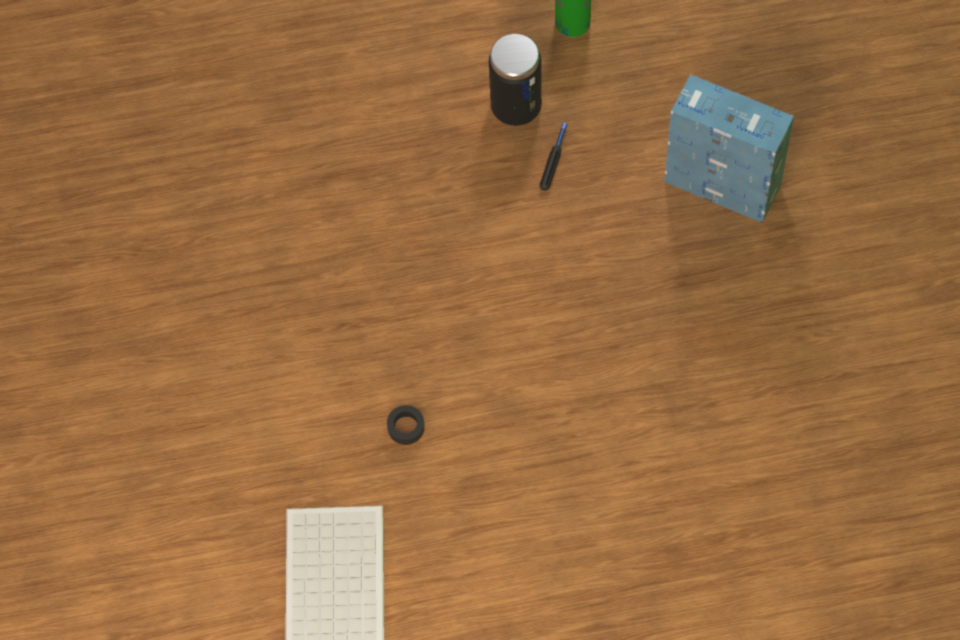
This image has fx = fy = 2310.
the box at (727, 148) → the jar at (515, 79) length (m)	0.32
3D dist the screwdriver at (552, 161) to the spot at pixel (363, 595) (m)	0.70
the box at (727, 148) distance to camera (m)	3.15
